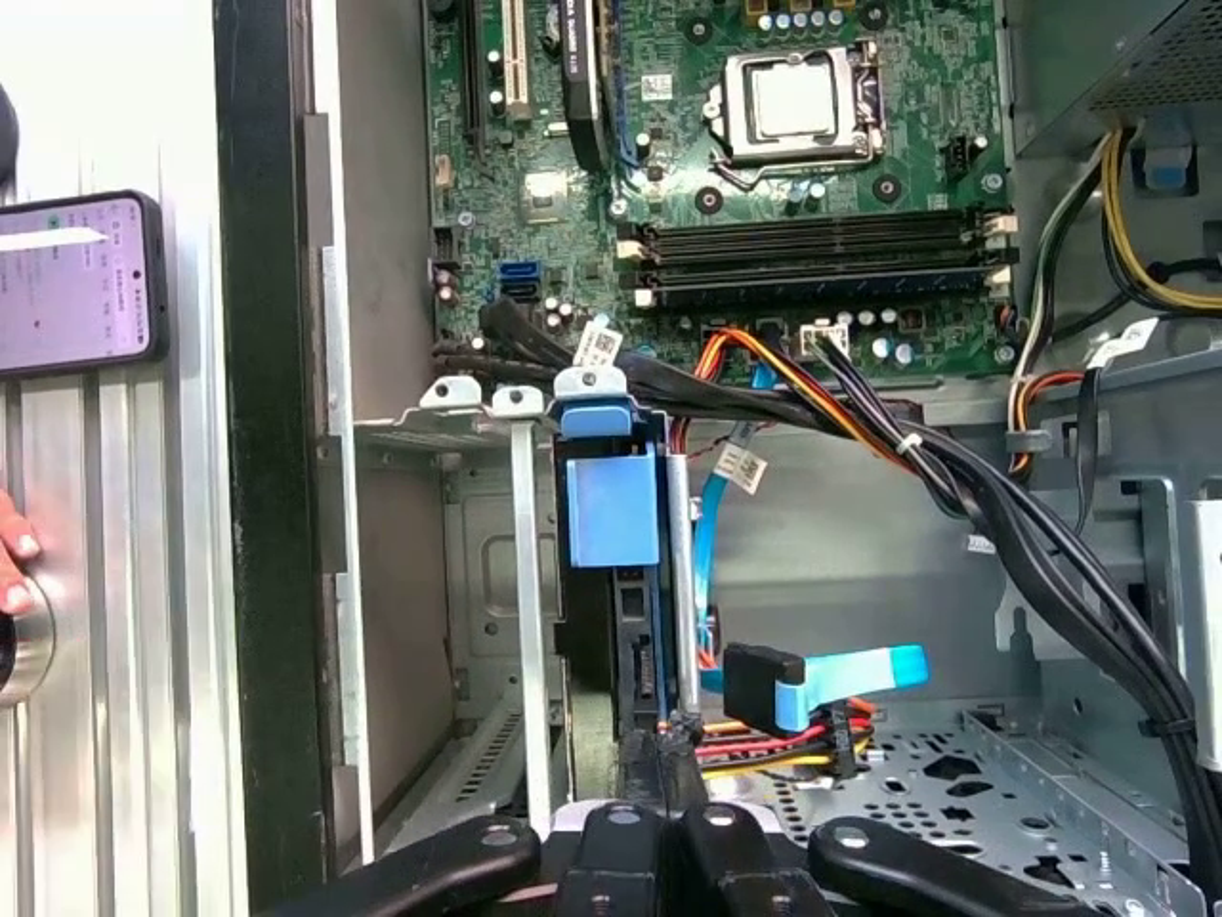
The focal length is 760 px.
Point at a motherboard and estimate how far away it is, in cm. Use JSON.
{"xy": [783, 170], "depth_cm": 31.9}
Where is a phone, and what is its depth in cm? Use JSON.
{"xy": [83, 258], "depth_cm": 34.3}
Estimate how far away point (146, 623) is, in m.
0.352
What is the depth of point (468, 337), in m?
0.325
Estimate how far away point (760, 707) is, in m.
0.133
